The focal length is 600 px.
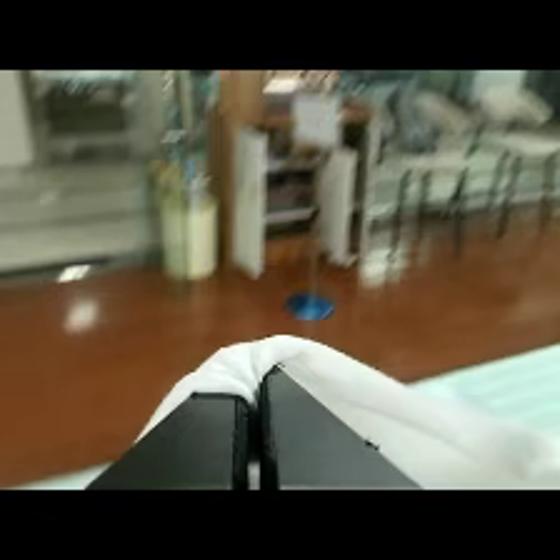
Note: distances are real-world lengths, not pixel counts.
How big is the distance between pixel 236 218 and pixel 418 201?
4.119 ft

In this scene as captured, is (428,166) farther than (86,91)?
Yes

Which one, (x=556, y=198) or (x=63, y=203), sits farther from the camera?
(x=556, y=198)

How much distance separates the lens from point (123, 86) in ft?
8.441

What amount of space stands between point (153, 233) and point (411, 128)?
1.468 m

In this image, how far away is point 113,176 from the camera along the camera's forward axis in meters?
2.734

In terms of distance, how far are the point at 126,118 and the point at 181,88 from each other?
0.302 meters

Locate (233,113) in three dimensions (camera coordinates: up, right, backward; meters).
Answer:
(0.740, -0.114, -2.523)

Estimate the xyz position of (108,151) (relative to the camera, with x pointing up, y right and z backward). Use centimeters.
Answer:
(61.8, -67.8, -267.6)

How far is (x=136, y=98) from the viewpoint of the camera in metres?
2.621

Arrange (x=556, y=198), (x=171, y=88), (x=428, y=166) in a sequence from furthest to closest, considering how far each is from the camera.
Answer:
1. (x=556, y=198)
2. (x=428, y=166)
3. (x=171, y=88)

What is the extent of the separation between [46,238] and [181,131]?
79.9cm

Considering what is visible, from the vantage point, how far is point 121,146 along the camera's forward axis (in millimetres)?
2683

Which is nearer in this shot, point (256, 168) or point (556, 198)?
point (256, 168)

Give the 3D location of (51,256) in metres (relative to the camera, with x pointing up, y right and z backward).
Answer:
(0.155, -0.973, -2.787)

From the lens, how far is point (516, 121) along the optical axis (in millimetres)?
3478

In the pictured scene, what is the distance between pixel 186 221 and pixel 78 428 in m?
1.137

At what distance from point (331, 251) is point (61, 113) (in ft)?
4.481

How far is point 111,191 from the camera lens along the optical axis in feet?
9.058

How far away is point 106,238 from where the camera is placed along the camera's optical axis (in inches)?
112.06

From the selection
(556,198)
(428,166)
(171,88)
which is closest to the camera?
(171,88)

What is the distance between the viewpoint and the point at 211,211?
272.0 centimetres

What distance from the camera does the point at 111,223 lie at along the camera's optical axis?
9.265ft
